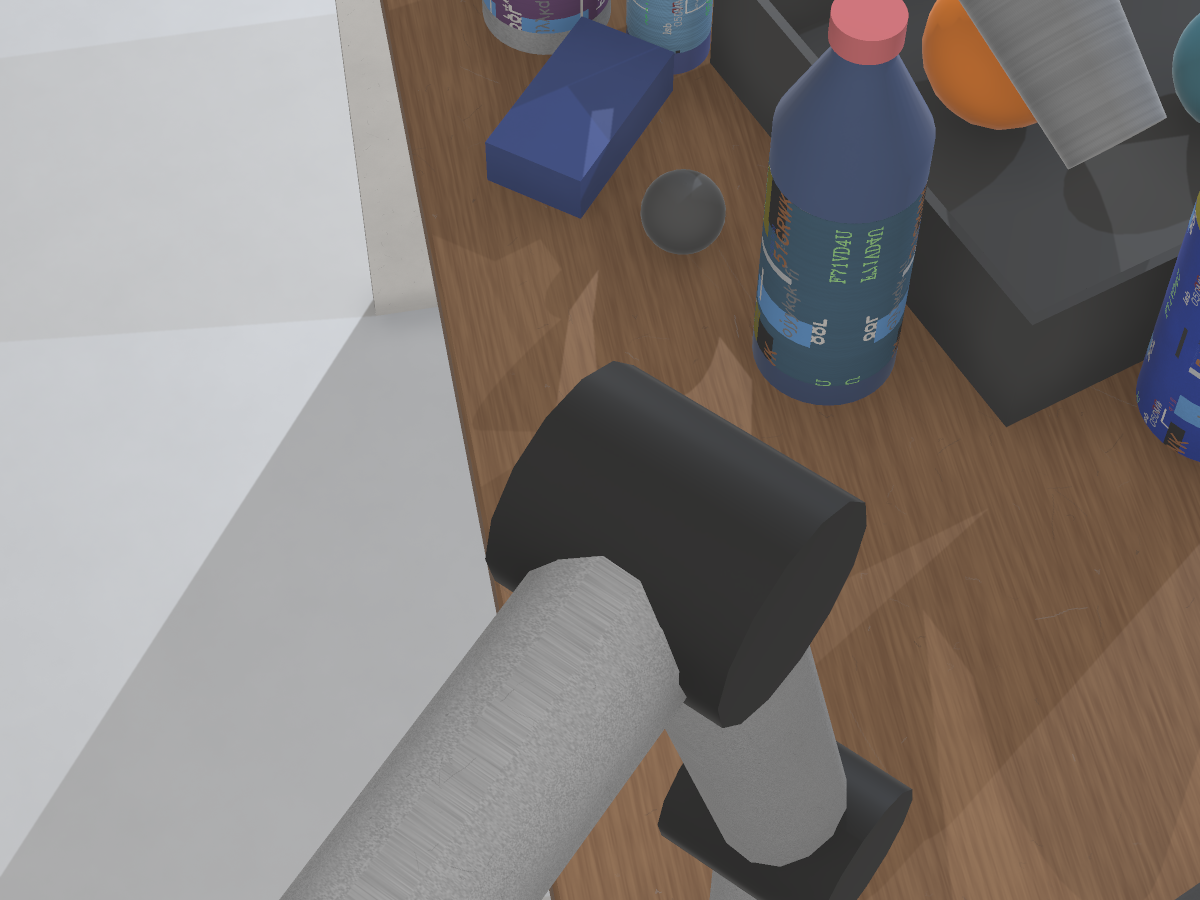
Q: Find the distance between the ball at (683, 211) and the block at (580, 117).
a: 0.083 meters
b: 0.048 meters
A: a
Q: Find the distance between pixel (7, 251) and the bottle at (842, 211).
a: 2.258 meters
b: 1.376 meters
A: b
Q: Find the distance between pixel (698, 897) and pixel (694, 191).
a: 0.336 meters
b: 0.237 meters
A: a
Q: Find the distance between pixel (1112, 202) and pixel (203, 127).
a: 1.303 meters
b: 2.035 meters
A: a
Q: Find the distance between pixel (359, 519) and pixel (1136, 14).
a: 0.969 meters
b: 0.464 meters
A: a
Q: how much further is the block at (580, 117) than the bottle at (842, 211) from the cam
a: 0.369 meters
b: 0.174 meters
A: b
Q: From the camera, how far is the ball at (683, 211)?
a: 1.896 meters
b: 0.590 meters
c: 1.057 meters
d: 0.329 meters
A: c
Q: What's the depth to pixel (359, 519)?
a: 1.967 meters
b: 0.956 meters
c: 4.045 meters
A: a
